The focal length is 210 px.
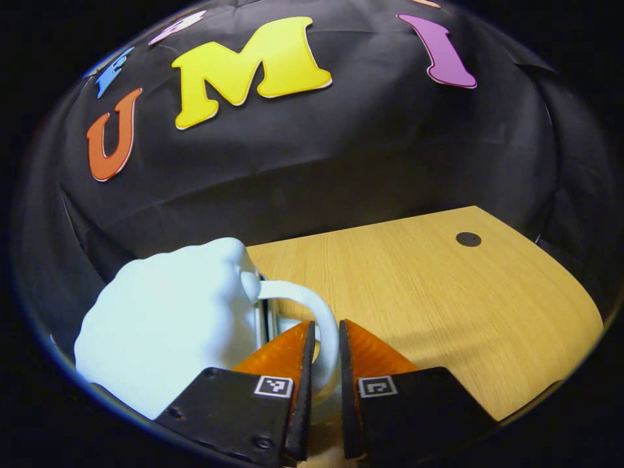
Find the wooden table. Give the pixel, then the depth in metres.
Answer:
[438, 292], 0.239 metres

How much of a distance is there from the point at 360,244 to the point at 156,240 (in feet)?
1.81

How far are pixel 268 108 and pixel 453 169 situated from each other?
16.17 inches

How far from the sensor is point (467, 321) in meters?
0.18

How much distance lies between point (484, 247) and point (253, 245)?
1.622 ft

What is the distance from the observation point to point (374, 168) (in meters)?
0.37

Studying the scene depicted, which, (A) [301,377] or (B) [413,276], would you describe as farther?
(B) [413,276]

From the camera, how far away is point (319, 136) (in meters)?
0.34

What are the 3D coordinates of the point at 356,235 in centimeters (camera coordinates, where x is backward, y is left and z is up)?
(-41.6, -9.1, -0.4)

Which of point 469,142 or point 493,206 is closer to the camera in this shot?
point 469,142

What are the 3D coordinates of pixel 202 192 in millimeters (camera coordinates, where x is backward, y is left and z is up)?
(-398, 241, 103)

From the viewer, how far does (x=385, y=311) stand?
0.24 m

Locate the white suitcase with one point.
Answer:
(171, 332)

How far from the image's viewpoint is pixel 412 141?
1.090 ft

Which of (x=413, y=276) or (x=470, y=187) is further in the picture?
(x=470, y=187)

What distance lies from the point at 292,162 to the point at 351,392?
385mm

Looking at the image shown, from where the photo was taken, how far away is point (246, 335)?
5.92 inches

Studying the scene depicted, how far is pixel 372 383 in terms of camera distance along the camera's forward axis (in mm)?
59

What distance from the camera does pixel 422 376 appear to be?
0.06 metres
